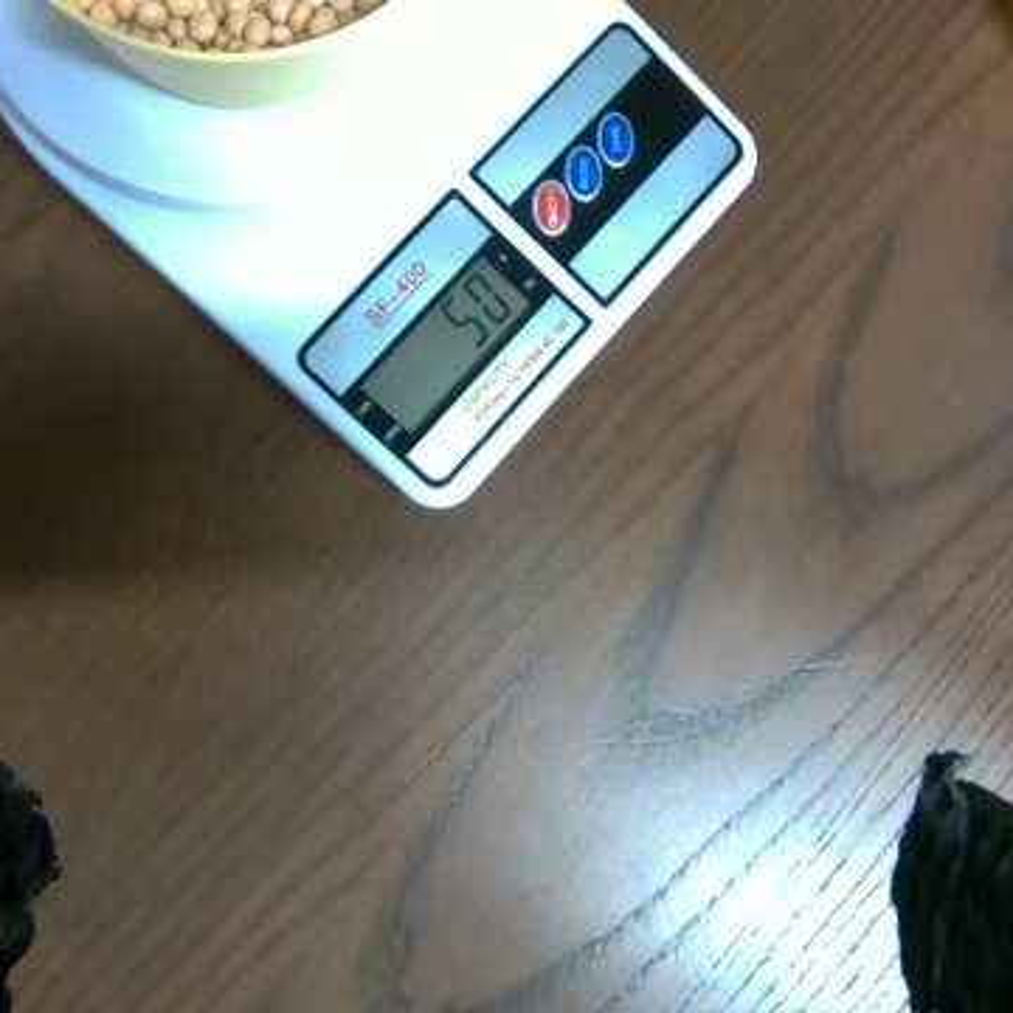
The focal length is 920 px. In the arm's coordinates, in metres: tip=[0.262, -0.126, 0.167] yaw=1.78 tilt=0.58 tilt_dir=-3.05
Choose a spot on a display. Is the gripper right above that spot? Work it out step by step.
Display: at (457, 336)
Spot straight below the gripper: (432, 694)
Offset right in the image ≈ 0.005 m
Offset up in the image ≈ 0.102 m
Image right, in the arm's axes = (cos(yaw), sin(yaw)) = (cos(1.78), sin(1.78)) = (-0.208, 0.978)
Image up, in the arm's axes = (-sin(yaw), cos(yaw)) = (-0.978, -0.208)
Move = offset right * image right + offset up * image up = 0.005 * (-0.208, 0.978) + 0.102 * (-0.978, -0.208) = (-0.101, -0.016) m
Target = tip + move = (0.262, -0.126) + (-0.101, -0.016) = (0.161, -0.142) m
Length of the move = sqrt((-0.101)^2 + (-0.016)^2) = 0.102 m
Lined up (within 0.02 m)? 0.102 >= 0.02, so no
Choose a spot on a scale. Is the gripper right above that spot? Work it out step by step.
Scale: at (420, 226)
Spot straight below the gripper: (432, 694)
Offset right in the image ≈ -0.006 m
Offset up in the image ≈ 0.132 m
Image right, in the arm's axes = (cos(yaw), sin(yaw)) = (cos(1.78), sin(1.78)) = (-0.208, 0.978)
Image up, in the arm's axes = (-sin(yaw), cos(yaw)) = (-0.978, -0.208)
Move = offset right * image right + offset up * image up = -0.006 * (-0.208, 0.978) + 0.132 * (-0.978, -0.208) = (-0.128, -0.033) m
Target = tip + move = (0.262, -0.126) + (-0.128, -0.033) = (0.134, -0.159) m
Length of the move = sqrt((-0.128)^2 + (-0.033)^2) = 0.132 m
Lined up (within 0.02 m)? 0.132 >= 0.02, so no
